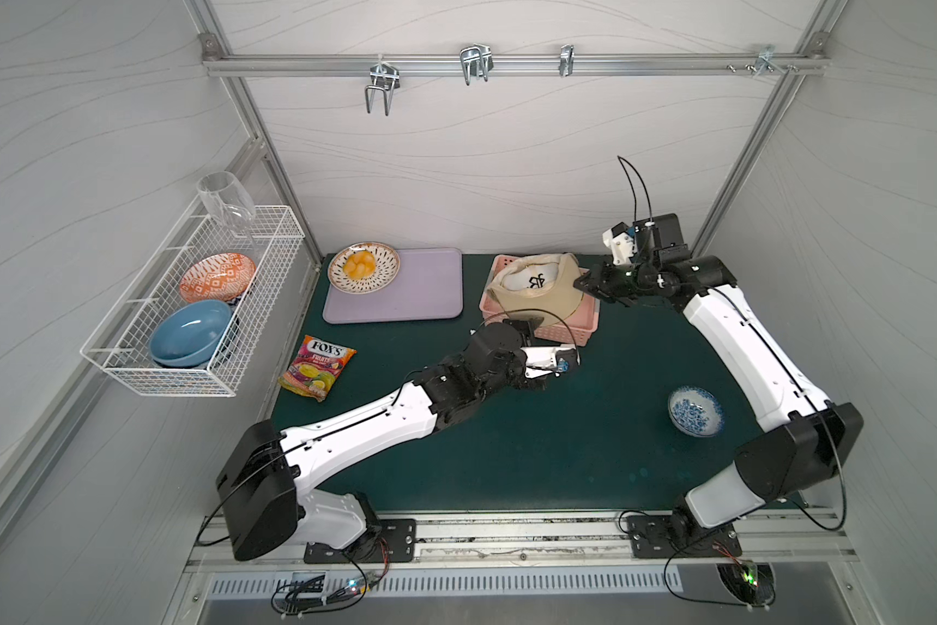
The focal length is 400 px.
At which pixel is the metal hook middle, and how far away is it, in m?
(482, 59), 0.768 m
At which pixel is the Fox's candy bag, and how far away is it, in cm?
(318, 361), 98.2 cm
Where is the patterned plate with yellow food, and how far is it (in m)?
(357, 268), 1.155 m
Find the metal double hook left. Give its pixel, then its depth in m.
(386, 77), 0.798 m
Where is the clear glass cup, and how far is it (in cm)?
(234, 209), 70.0 cm
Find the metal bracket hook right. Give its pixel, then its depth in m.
(765, 58), 0.780 m
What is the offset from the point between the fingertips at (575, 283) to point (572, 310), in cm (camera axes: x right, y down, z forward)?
-1.2, 5.2, -2.7
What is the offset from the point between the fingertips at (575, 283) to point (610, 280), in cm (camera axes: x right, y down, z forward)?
4.0, -0.4, -10.1
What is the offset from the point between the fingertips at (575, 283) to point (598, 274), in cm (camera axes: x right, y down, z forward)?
1.7, -1.4, -10.8
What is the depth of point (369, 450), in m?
0.482
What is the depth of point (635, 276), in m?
0.652
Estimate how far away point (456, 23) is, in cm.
78.4
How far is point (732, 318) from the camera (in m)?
0.504
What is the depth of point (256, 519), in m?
0.404
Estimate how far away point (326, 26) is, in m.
0.787
